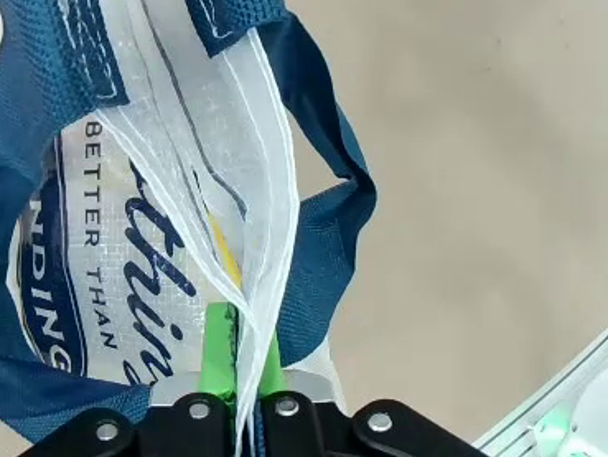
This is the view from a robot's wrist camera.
Comparing pixel column 569, row 281 and pixel column 247, row 413, the smaller distance from the camera belongs to pixel column 247, row 413.
The 3D distance between pixel column 345, row 347 and pixel column 101, row 61 comes to 13 inches.
The camera is separated from pixel column 467, row 131 by 17 inches.
